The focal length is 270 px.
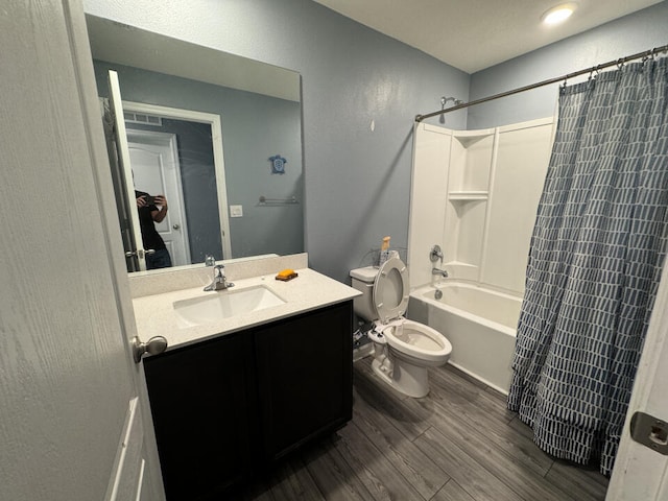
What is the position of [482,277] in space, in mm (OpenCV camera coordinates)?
(1458, 261, 2607)

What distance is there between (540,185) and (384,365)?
192 centimetres

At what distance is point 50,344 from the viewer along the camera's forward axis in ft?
0.93

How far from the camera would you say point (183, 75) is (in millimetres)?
1335

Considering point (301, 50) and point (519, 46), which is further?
point (519, 46)

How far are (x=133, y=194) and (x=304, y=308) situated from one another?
0.99m

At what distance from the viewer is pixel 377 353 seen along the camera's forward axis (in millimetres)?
2062

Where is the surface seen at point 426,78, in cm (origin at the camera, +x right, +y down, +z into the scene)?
(77, -143, 222)

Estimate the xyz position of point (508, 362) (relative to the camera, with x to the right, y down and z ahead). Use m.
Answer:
(1.20, 0.77, 1.83)

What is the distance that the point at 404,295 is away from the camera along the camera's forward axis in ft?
6.70

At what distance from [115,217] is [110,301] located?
22 cm

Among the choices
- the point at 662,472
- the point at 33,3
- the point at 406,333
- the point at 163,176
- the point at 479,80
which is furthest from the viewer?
the point at 479,80

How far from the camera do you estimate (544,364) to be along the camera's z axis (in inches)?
59.6

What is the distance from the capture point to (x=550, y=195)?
4.89 ft

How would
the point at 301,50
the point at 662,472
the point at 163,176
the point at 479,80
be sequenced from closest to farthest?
1. the point at 662,472
2. the point at 163,176
3. the point at 301,50
4. the point at 479,80

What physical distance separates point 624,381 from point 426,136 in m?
2.00

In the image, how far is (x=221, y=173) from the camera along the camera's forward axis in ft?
4.99

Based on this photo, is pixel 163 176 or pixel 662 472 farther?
pixel 163 176

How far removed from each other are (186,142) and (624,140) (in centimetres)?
214

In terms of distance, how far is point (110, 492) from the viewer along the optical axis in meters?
0.40

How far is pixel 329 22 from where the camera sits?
1.67 meters

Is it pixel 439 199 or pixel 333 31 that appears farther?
pixel 439 199

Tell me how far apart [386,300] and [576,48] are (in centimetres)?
228
